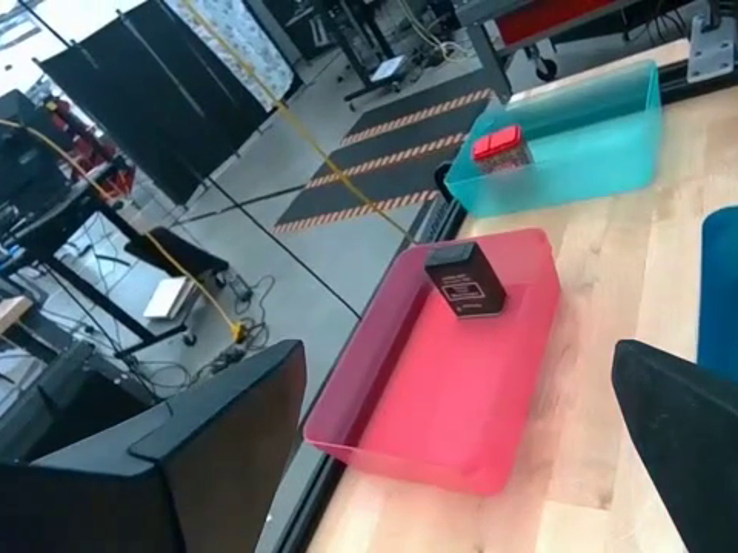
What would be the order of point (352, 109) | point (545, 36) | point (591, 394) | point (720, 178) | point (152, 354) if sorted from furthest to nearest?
1. point (352, 109)
2. point (152, 354)
3. point (545, 36)
4. point (720, 178)
5. point (591, 394)

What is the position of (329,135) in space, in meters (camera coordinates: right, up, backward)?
(-0.343, 1.277, -4.591)

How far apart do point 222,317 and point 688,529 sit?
10.396 feet

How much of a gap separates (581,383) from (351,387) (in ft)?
0.73

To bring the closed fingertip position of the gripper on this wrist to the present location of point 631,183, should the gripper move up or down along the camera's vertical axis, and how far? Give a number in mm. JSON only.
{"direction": "up", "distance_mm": 125}

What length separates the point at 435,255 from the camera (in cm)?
51.7

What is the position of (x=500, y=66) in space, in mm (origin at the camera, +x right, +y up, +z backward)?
(652, 1037, -2412)

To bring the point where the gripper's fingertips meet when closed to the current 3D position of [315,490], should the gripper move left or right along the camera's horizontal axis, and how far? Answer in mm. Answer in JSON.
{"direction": "left", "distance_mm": 69}

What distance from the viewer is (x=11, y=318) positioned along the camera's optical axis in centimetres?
228.7

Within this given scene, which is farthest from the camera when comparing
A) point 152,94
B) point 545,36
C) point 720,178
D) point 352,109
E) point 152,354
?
point 152,94

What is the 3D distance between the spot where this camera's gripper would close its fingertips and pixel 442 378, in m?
0.41

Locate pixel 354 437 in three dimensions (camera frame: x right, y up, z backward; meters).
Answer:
(-0.013, -0.161, -0.500)

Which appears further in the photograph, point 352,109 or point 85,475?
point 352,109

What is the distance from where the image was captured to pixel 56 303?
335.4 centimetres

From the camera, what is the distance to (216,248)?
13.560ft

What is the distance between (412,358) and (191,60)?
20.103 feet

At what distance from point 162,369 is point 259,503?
3211 millimetres

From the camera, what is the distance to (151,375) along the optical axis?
3.07 m

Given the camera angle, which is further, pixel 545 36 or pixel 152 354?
pixel 152 354

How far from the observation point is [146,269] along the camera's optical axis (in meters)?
3.74

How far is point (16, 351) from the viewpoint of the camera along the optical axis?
2753 mm

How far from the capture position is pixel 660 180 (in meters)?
0.53

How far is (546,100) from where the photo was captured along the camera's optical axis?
2.343 feet

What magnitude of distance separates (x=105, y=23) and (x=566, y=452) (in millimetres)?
6099

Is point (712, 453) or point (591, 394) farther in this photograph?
point (591, 394)

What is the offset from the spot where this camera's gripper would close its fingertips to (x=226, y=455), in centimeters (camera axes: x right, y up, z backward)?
(-4.1, -0.6, 3.4)

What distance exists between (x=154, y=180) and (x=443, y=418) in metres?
5.41
